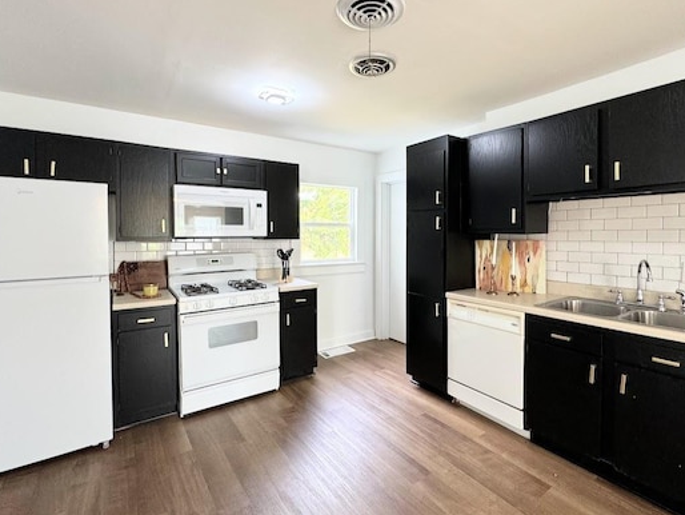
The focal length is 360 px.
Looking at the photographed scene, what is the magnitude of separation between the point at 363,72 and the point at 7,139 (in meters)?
2.59

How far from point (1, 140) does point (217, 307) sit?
1914mm

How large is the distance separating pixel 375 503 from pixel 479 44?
2630mm

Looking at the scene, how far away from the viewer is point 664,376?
188 centimetres

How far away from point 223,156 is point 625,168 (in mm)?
3177

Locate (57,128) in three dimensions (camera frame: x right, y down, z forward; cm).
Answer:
(-234, -107, 302)

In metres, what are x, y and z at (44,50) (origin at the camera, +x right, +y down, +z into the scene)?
(-1.76, -1.23, 2.15)

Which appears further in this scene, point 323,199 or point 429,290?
point 323,199

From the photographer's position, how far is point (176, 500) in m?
2.10

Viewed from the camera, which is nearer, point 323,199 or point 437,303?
point 437,303

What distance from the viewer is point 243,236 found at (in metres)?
3.59

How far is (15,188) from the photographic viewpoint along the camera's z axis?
7.32 feet

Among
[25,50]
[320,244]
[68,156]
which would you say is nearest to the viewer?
[25,50]

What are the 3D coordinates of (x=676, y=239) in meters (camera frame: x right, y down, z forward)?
(2.13, -0.12, 2.25)

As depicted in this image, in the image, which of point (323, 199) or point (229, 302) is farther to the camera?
point (323, 199)

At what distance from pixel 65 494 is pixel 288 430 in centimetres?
132

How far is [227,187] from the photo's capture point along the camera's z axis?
11.4ft

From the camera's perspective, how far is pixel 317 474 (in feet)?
7.54

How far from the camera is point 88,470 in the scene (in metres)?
2.40

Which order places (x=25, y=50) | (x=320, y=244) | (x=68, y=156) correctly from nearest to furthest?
(x=25, y=50), (x=68, y=156), (x=320, y=244)

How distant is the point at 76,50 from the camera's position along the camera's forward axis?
214 centimetres

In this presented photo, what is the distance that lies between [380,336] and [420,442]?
8.17ft

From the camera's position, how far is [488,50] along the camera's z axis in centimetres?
208
